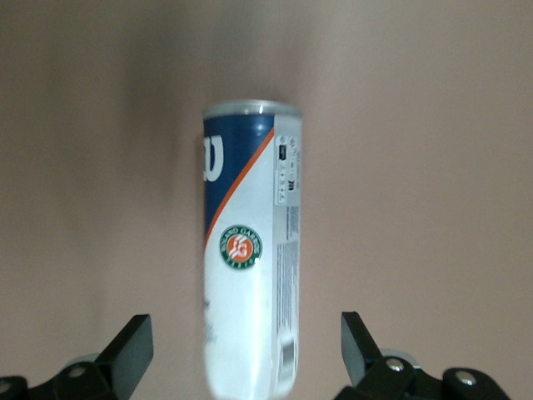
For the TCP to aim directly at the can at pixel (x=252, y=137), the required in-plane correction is 0.2 cm to the right and 9.5 cm up.
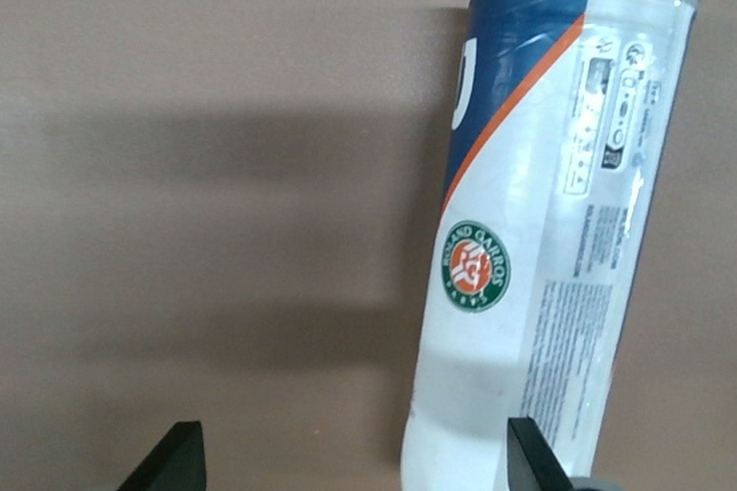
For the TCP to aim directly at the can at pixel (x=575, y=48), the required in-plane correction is 6.2 cm to the right and 11.5 cm up.
